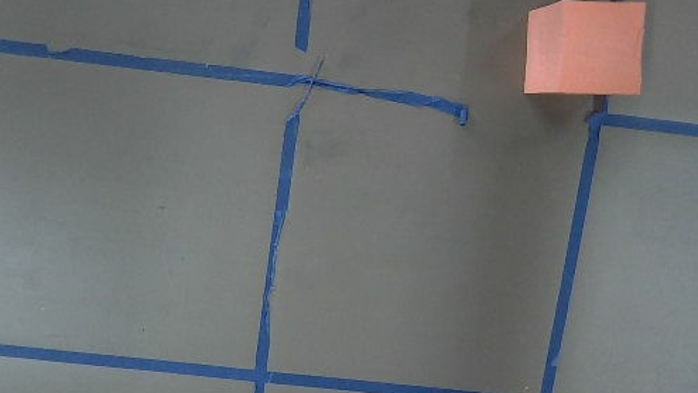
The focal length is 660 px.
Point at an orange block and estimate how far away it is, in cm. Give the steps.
Location: (585, 44)
Endpoints: (527, 46), (640, 48)
Span in the image = √((640 - 527)² + (48 - 46)²) = 113 px
Actual span ≈ 7.8 cm
Distance from the camera = focal length · actual span / span in the image = 660 · 7.8 / 113 = 45.6 cm
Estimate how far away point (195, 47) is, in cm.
49.3
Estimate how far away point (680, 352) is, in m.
0.538
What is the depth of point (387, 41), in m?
0.498
